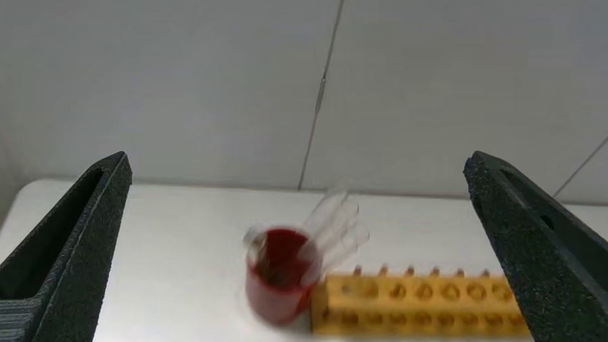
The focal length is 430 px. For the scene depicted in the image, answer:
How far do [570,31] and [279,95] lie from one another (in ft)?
1.049

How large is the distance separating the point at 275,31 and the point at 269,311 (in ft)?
1.002

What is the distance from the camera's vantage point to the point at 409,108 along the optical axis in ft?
1.800

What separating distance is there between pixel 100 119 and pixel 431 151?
17.22 inches

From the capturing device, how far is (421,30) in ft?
1.553

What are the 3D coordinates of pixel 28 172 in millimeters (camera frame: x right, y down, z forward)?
(-398, 2, 591)

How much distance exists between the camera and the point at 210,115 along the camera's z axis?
0.538 meters

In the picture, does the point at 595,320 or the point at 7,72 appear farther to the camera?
the point at 7,72

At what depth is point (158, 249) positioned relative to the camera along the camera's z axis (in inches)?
21.61

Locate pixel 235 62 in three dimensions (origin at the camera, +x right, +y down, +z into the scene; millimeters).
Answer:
(-77, -122, 485)

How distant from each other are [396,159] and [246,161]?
8.21 inches

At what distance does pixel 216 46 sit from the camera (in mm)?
469

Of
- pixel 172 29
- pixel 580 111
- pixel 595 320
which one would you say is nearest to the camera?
pixel 595 320

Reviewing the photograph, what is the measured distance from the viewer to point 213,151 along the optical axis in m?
0.580

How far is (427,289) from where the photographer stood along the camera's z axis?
46.4 centimetres

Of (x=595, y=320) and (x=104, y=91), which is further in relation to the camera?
(x=104, y=91)

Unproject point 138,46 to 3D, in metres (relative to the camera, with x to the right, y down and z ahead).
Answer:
(-0.182, -0.136, 0.462)

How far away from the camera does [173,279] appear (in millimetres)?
522

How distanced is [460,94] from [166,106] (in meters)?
0.357

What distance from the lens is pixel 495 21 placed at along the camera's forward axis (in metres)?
0.470

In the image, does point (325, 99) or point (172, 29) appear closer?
point (172, 29)

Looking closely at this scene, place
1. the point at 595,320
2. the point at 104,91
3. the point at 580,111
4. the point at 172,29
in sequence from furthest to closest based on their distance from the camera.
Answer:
the point at 580,111 → the point at 104,91 → the point at 172,29 → the point at 595,320

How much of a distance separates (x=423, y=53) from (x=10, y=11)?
0.441 m
